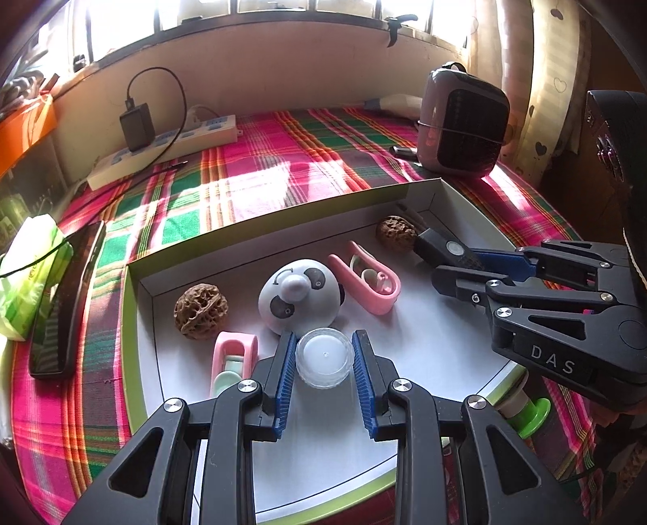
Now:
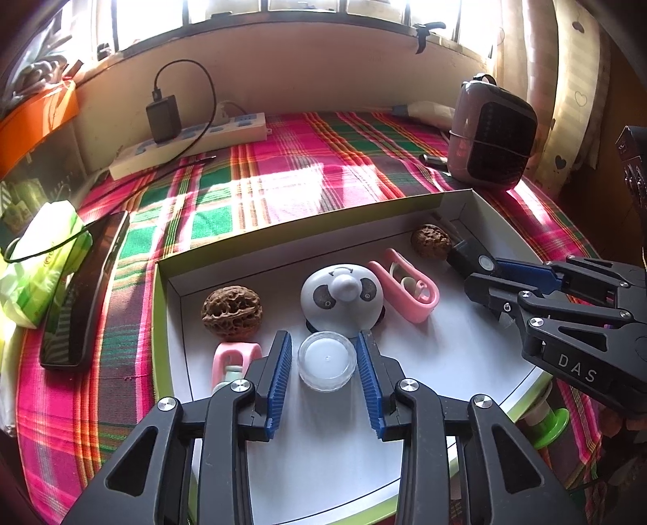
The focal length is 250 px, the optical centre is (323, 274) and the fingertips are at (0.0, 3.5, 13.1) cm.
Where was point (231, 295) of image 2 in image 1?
[200, 293]
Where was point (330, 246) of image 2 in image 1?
[294, 241]
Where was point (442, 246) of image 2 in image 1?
[406, 237]
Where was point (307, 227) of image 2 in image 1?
[268, 224]
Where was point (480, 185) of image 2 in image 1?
[452, 174]
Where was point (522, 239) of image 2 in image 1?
[494, 226]
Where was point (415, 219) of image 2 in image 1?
[380, 211]
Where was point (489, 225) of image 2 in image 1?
[459, 213]
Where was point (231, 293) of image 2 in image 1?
[201, 291]
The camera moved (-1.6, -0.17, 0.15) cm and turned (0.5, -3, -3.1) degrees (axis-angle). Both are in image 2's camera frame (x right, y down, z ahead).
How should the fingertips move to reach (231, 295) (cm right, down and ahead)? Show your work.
In image 1: (200, 293)
Lens distortion: too large to triangulate
Estimated depth ≈ 11.6 cm
Right of the camera ≈ -4.5 cm
Down from the camera ≈ 1.0 cm
From the fingertips = (right, down, depth) - fingertips = (-4.5, 1.0, 11.6) - (0.0, 3.5, 13.1) = (-4.5, -2.5, -1.5) cm
If I closed now, would that point be between the fingertips? no
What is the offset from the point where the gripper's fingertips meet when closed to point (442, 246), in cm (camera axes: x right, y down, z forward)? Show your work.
In image 1: (406, 237)
Lens distortion: too large to triangulate
Estimated depth ≈ 15.3 cm
Right of the camera ≈ 8.0 cm
Down from the camera ≈ -1.9 cm
From the fingertips = (right, down, depth) - fingertips = (8.0, -1.9, 15.3) - (0.0, 3.5, 13.1) = (8.0, -5.4, 2.2) cm
If I closed now, would that point be between the fingertips? no
